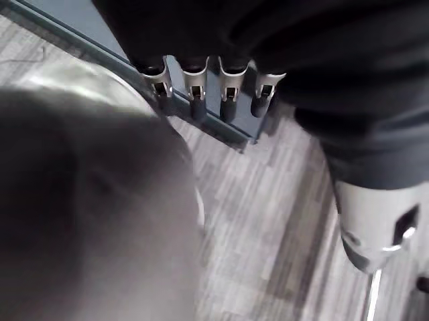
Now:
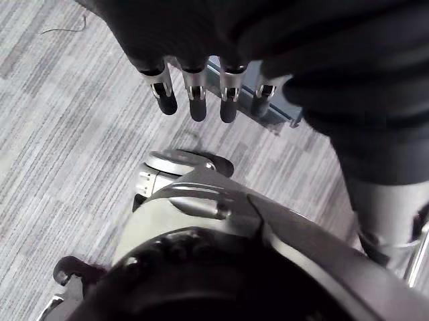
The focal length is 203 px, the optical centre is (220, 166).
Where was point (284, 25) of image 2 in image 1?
on the gripper
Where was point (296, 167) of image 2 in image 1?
[262, 183]
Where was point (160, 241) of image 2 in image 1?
moved
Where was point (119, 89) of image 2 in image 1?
hidden
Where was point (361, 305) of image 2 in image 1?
moved
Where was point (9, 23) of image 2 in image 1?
out of view
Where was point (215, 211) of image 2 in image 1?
moved
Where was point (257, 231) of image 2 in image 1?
moved
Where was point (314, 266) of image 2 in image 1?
moved
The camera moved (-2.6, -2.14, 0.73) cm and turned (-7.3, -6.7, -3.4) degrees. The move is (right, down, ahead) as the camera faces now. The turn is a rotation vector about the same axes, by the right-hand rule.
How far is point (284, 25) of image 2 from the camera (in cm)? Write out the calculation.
Same point in image 1: it moves with the camera, so can't triangulate
Depth ≈ 5.5 cm
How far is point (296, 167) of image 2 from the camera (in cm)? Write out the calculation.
Same point in image 1: (262, 183)
Lens distortion: small
Without the rotation = (262, 183) rotated by (7.3, 6.7, 3.4) degrees = (287, 160)
Shift in x = 287 − 296 = -9 px, too small to triangulate
Depth ≈ 65.7 cm
